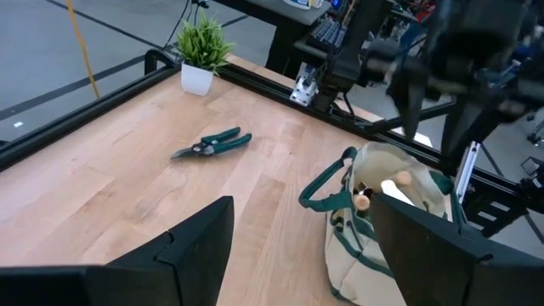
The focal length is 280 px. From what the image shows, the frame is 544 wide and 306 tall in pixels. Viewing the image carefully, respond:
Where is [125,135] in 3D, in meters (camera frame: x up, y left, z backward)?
(0.035, 0.258, -0.474)

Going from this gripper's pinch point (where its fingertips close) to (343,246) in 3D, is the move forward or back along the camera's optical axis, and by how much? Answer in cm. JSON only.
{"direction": "forward", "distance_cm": 20.7}

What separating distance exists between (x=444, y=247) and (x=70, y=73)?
273.6 cm

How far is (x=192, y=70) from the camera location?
0.60 metres

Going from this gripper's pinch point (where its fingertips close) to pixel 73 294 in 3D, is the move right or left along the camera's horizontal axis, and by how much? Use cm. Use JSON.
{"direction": "left", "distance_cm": 3.7}

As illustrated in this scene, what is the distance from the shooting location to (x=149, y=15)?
352.1 cm

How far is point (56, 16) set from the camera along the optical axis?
9.100ft

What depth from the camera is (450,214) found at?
0.39 metres

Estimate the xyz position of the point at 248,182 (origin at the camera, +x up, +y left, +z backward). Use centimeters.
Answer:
(-4.6, 4.4, -47.9)

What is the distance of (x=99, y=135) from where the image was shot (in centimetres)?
45.5

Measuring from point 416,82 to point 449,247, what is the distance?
10.49 inches

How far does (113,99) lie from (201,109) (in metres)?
0.17

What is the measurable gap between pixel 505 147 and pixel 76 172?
466.7 cm

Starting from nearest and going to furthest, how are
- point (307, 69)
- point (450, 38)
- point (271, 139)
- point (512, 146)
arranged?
point (450, 38) → point (271, 139) → point (307, 69) → point (512, 146)

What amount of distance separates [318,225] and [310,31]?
32.08 inches

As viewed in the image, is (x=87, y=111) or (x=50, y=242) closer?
(x=50, y=242)

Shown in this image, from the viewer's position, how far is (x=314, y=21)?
3.288 feet

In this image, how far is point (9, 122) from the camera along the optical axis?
160.4 centimetres

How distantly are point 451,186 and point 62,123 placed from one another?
599 mm

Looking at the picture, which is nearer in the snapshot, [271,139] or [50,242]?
[50,242]

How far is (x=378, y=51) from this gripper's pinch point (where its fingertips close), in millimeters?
256

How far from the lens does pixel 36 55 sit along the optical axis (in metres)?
2.18

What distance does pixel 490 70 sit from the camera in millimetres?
281

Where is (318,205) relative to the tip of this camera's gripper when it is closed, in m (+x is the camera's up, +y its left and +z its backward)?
(-0.036, -0.039, -0.193)

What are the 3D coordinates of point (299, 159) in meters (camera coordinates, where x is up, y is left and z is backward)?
(-0.008, -0.053, -0.574)

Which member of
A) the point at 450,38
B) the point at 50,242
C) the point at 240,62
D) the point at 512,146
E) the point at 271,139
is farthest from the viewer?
the point at 512,146

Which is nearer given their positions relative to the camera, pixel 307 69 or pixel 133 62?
pixel 307 69
